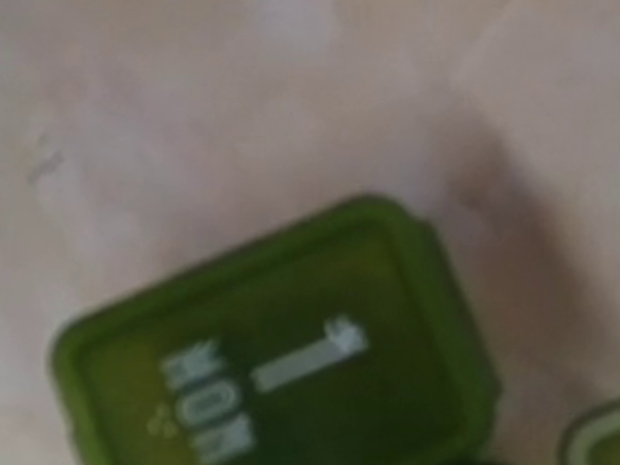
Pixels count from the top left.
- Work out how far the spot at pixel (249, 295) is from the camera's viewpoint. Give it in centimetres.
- 11 centimetres.
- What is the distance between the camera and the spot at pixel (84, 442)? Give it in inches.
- 4 inches.
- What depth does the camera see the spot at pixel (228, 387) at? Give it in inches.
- 4 inches.
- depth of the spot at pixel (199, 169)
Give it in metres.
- 0.14 metres.
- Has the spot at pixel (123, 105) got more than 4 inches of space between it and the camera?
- Yes.
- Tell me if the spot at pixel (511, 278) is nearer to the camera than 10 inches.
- Yes.
